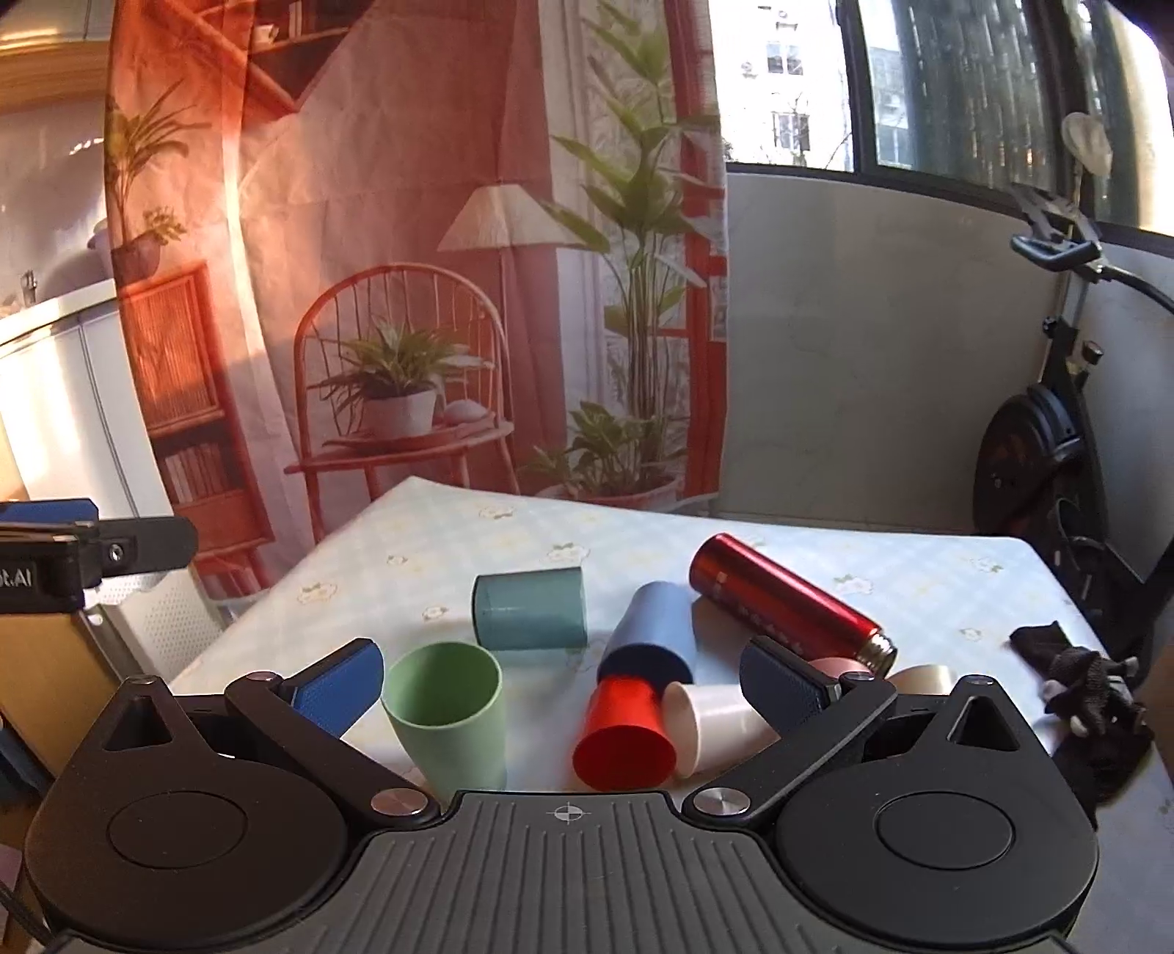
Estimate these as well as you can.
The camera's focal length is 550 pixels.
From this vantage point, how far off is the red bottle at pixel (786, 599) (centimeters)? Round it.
Around 44 centimeters
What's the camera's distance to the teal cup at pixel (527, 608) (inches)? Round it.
Around 18 inches
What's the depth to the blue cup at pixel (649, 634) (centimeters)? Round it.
Around 38 centimeters
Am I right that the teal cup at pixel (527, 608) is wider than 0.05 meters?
Yep
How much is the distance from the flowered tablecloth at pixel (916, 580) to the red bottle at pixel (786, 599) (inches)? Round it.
Around 9 inches
